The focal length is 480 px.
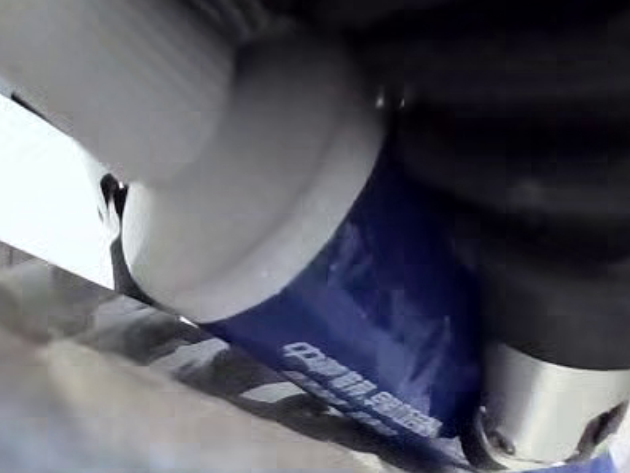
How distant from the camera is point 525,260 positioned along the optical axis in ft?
0.241

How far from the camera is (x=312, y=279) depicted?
7.7cm

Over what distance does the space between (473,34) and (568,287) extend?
4.0cm

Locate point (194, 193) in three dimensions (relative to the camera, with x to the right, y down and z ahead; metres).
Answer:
(-0.018, -0.006, 0.072)

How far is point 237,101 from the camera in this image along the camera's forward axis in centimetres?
6.7

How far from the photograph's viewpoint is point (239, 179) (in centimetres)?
7.0

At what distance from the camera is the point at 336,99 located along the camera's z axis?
0.066m

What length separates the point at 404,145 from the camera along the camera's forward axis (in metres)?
0.071

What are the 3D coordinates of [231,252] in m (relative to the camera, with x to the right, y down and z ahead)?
(-0.013, 0.003, 0.074)

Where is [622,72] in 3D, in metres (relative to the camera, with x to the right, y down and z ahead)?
(0.031, -0.016, 0.050)

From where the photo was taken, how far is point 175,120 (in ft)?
0.210

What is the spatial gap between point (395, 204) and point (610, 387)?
5.7 cm

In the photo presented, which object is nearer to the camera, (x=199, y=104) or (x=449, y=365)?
(x=199, y=104)

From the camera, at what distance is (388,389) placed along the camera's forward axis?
3.63 inches

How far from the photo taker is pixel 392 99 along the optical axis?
2.67 inches

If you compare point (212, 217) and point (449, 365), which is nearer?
point (212, 217)

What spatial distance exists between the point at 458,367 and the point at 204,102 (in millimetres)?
68

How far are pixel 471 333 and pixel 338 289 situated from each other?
3.1cm

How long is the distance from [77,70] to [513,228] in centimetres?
6.0

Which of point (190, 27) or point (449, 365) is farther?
point (449, 365)
